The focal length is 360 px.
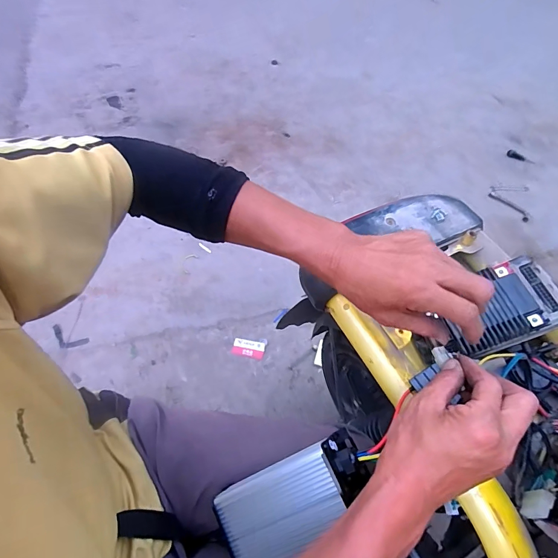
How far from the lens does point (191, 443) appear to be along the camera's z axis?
0.479 m

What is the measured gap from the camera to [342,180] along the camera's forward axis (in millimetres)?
1457

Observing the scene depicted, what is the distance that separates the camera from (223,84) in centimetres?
162.6

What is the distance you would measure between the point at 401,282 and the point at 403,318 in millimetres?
50

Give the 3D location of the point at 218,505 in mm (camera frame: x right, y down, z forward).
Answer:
(-68, 254, 407)

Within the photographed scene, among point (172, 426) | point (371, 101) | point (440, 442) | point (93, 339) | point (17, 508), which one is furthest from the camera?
point (371, 101)

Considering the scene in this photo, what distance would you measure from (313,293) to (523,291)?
240 mm

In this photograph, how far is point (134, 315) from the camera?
1.029 m

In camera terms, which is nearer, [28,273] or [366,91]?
[28,273]

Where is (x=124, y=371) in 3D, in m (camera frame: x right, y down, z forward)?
(-0.416, 0.248, 0.973)

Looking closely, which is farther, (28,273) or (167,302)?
(167,302)

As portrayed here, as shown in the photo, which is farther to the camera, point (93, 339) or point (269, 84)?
point (269, 84)

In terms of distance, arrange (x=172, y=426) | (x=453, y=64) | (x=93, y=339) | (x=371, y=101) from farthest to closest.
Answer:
(x=453, y=64) > (x=371, y=101) > (x=93, y=339) > (x=172, y=426)

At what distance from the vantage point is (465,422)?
280 millimetres

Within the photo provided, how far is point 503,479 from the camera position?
38.1cm

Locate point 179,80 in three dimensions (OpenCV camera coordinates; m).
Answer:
(-0.458, -0.918, 1.667)

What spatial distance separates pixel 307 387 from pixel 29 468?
775mm

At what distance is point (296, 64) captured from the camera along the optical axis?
70.81 inches

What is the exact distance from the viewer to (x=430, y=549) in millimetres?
597

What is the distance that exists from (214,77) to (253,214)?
1.642 m

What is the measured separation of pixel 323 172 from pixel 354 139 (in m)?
0.245

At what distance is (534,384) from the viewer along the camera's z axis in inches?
16.29

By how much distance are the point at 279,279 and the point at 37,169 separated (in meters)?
0.882
